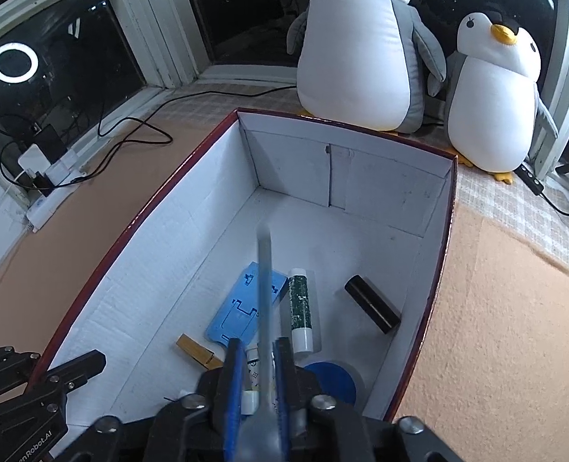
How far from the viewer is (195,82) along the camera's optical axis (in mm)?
564

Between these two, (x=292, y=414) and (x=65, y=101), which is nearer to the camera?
(x=292, y=414)

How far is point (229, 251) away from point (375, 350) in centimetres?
15.9

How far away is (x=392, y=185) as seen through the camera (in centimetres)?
23.2

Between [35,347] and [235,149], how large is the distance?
330mm

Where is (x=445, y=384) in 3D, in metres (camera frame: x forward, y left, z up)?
(0.175, -0.131, -0.114)

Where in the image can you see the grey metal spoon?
(264, 322)

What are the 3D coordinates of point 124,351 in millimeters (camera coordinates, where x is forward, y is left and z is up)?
(193, 132, -96)

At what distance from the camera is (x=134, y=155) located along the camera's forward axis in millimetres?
413

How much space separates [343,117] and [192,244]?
24.3cm

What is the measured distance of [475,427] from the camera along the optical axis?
5.84 inches

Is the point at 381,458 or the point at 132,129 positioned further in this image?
the point at 132,129

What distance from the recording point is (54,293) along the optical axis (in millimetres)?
269

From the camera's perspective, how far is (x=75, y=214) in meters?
0.352

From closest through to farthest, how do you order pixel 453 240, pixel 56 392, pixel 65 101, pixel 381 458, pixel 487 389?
pixel 381 458 < pixel 56 392 < pixel 487 389 < pixel 453 240 < pixel 65 101

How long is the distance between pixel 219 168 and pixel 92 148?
15.44 inches

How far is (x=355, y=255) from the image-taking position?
0.832 feet

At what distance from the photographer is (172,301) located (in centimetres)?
23.9
